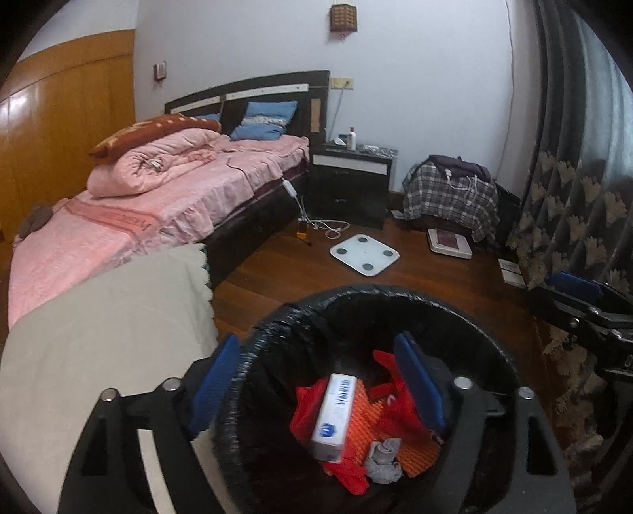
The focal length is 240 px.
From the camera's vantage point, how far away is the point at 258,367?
0.218 m

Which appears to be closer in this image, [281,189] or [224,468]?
[224,468]

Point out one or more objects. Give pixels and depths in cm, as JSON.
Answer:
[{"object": "red plastic bag", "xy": [399, 411], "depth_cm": 26.2}, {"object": "black bag", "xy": [277, 328], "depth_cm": 24.6}, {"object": "beige cloth", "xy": [110, 316], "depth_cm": 27.5}, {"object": "white-and-blue box", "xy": [334, 418], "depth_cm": 23.3}, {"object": "grey wad", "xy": [383, 459], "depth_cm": 23.2}]

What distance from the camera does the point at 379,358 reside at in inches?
13.36

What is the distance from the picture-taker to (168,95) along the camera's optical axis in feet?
5.874

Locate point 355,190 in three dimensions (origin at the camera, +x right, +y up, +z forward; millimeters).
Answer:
(234, 469, 1388)

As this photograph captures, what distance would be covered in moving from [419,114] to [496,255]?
1.073 meters

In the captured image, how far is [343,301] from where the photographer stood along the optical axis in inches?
11.56

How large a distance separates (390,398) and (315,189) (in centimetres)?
138.0

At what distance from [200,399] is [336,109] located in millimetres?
1816

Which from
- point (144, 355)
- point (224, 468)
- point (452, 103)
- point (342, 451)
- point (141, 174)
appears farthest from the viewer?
point (452, 103)

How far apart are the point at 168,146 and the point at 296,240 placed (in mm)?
886

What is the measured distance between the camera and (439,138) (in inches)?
50.96

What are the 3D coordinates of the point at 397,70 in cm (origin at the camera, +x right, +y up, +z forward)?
(53.7, 130.8, 112.7)

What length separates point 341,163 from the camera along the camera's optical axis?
1.319 meters

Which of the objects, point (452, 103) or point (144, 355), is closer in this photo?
point (144, 355)

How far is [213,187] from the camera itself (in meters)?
0.922

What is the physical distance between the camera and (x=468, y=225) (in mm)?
1305
